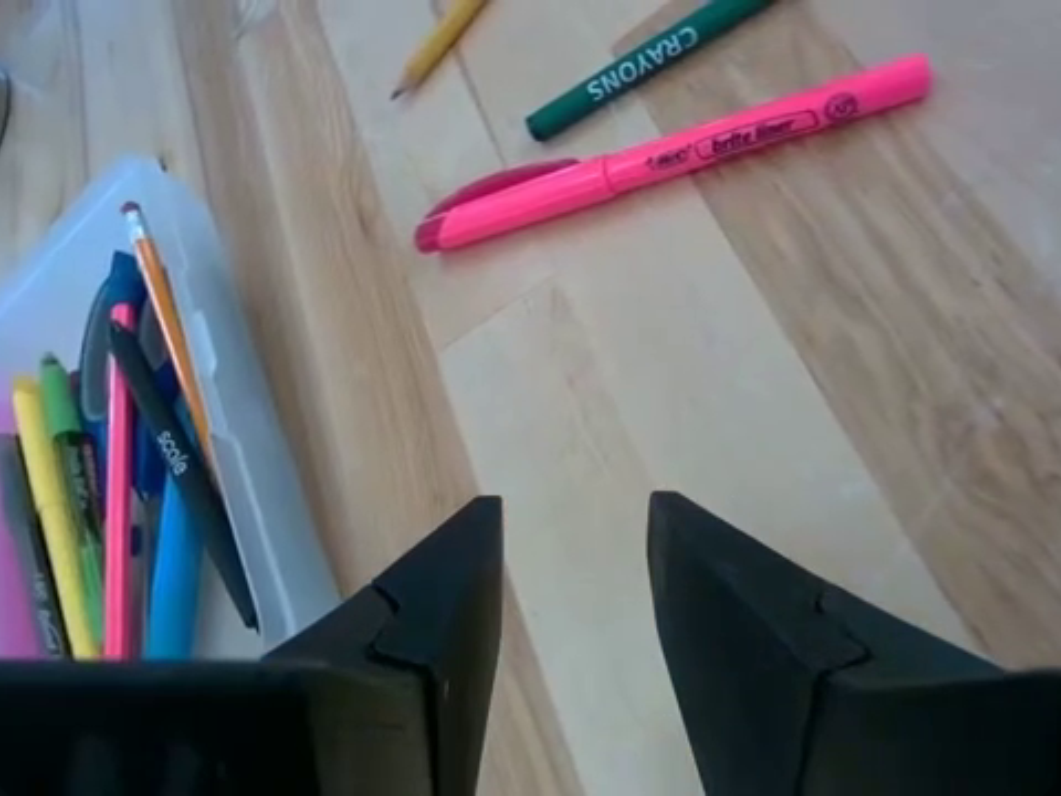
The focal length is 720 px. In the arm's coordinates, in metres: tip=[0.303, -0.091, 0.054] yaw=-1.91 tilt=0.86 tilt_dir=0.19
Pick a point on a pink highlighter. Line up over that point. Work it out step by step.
Pink highlighter: pixel (673, 153)
Going straight down, the gripper lands at: (700, 577)
Gap right in the image ≈ 0.007 m, ignoring height (the point only appears left of the landing spot because of the viewpoint)
Gap up in the image ≈ 0.103 m
Image right, in the arm's axes = (cos(yaw), sin(yaw)) = (cos(-1.91), sin(-1.91)) = (-0.333, -0.943)
Image up, in the arm's axes = (-sin(yaw), cos(yaw)) = (0.943, -0.333)
Move = gap right * image right + gap up * image up = 0.007 * (-0.333, -0.943) + 0.103 * (0.943, -0.333) = (0.095, -0.041) m
New position = tip + move = (0.303, -0.091) + (0.095, -0.041) = (0.398, -0.132) m
Length of the move = sqrt(0.095^2 + (-0.041)^2) = 0.103 m
Lined up before the move (within 0.02 m)? 0.103 >= 0.02, so no
